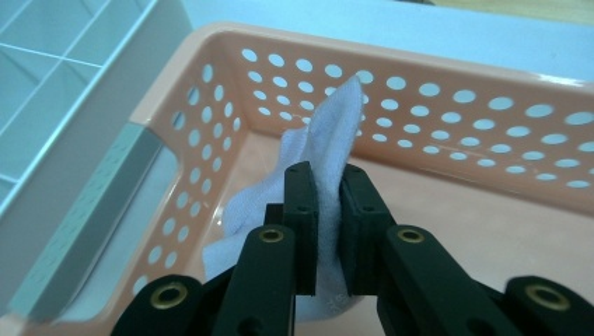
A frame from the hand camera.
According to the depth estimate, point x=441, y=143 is 165 millimeters from the camera.
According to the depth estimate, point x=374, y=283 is 80 millimeters from the camera.
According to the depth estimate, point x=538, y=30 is 236 millimeters from the camera.
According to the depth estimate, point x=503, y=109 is 132 millimeters from the camera.
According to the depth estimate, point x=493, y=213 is 176 millimeters from the camera.
